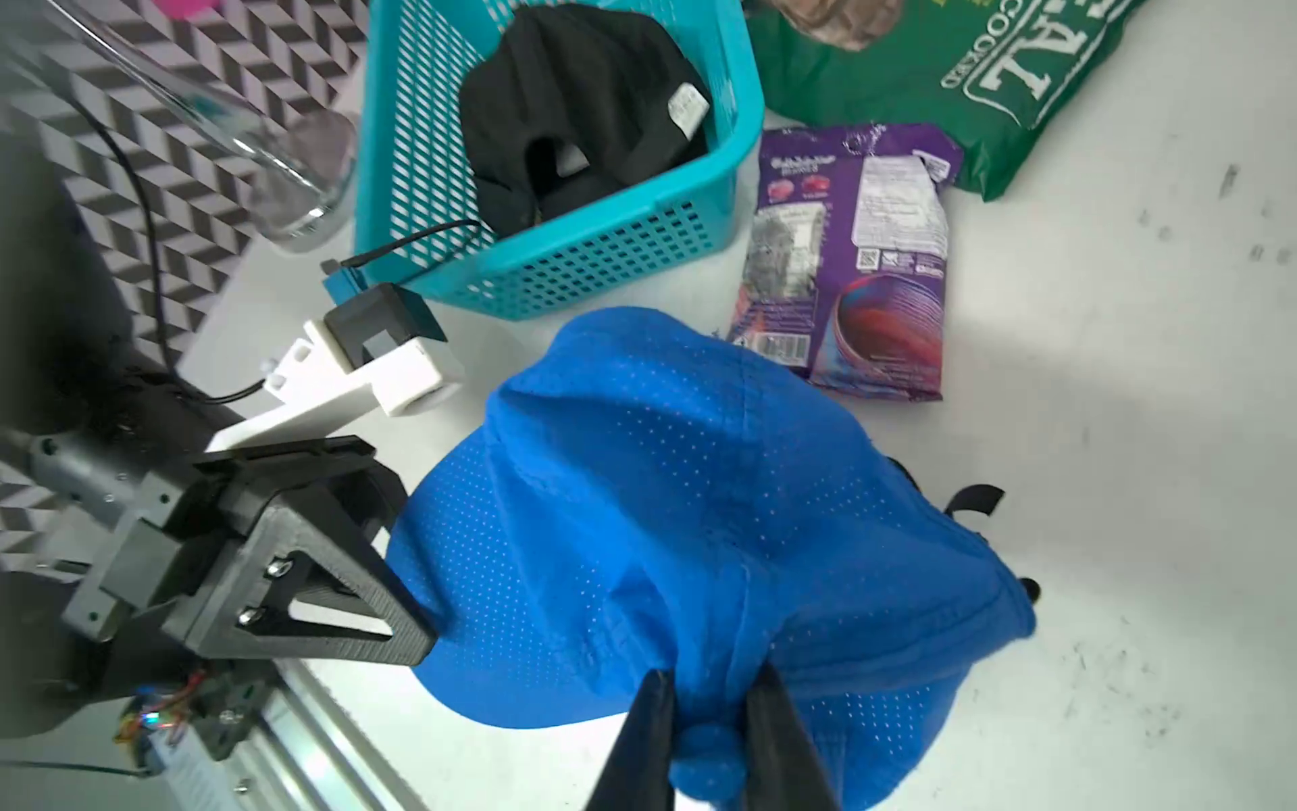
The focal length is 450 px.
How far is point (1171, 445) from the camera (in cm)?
23.1
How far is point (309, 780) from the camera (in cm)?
32.9
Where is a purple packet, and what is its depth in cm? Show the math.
Pixel: (844, 274)
Edge pixels: (750, 247), (945, 265)
Apparent size = √((945 − 750)² + (265 − 247)²) = 196 px
Physical size ≈ 11.6 cm
Depth = focal length × physical size / apparent size = 450 × 11.6 / 196 = 26.6 cm
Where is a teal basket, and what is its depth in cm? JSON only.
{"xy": [610, 251], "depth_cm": 29.3}
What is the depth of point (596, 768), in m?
0.084
